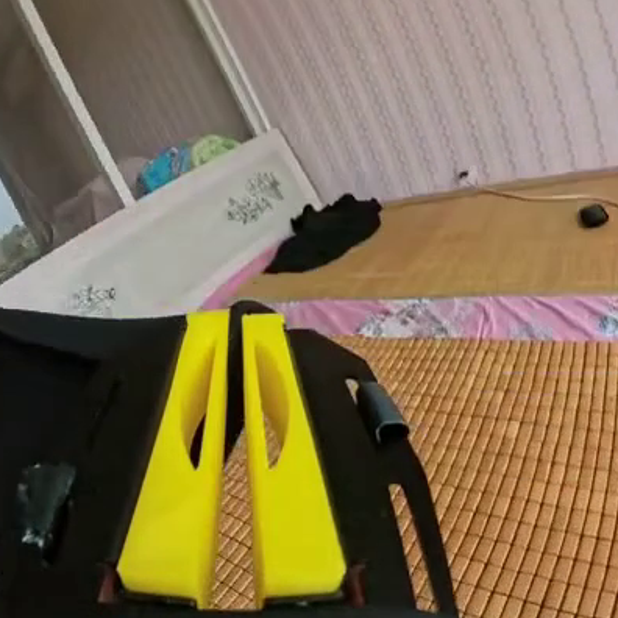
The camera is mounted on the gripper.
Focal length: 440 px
1. Checking: how far is the woven bamboo mat at x=556, y=484 from my camera right now (cm)?
53.6 centimeters.
2. For this photo, is the surface at x=573, y=497 or the surface at x=515, y=270 closer to the camera?
The surface at x=573, y=497.
3. Estimate the distance between the camera and the surface at x=339, y=514. Measure in cm.
6.7 centimeters.
4. The surface at x=415, y=200 is less than 80 centimeters from camera, true?
Nope.
5. What's the spatial distance between the surface at x=415, y=200 and the woven bamboo mat at x=556, y=484 (cm)?
145.4 centimeters.
